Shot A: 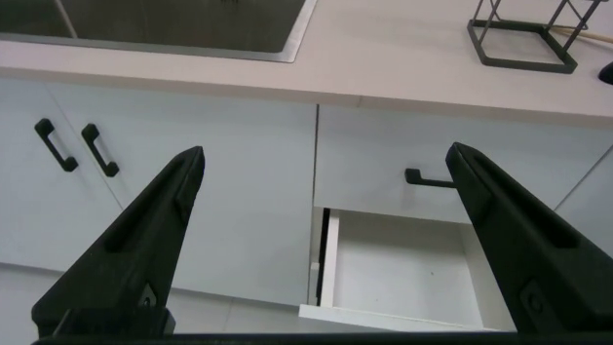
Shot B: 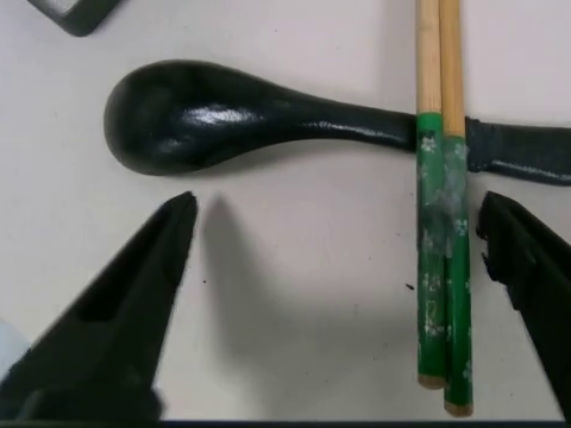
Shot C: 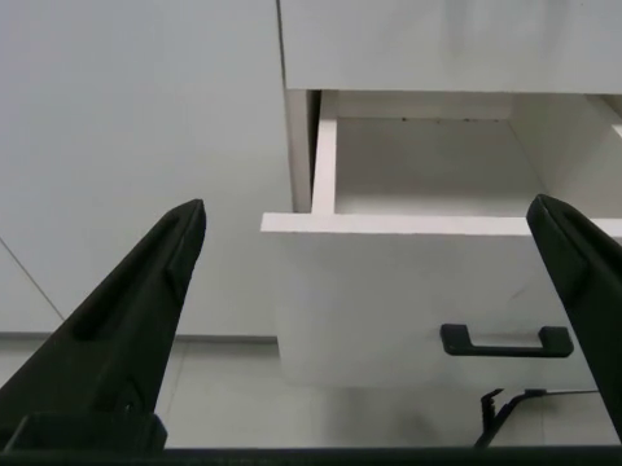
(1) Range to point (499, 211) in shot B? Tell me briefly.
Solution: About 0.101 metres from the camera.
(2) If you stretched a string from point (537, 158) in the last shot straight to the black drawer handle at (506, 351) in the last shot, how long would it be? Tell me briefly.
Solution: Looks like 0.347 metres.
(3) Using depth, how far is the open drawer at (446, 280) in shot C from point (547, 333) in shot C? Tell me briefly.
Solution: 0.113 metres or so.
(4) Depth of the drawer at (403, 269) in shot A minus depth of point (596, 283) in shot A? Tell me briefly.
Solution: Around 0.569 metres, I think.
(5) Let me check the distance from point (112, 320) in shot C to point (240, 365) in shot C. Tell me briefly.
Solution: 0.684 metres or so.
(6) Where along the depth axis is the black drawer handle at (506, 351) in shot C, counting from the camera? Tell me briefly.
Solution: Close to 0.320 metres.
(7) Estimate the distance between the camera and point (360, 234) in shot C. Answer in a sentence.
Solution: Its depth is about 0.245 metres.
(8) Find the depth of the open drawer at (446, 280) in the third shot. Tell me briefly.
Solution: 0.275 metres, roughly.
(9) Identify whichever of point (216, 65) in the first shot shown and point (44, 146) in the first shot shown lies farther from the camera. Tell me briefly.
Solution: Probably point (44, 146) in the first shot shown.
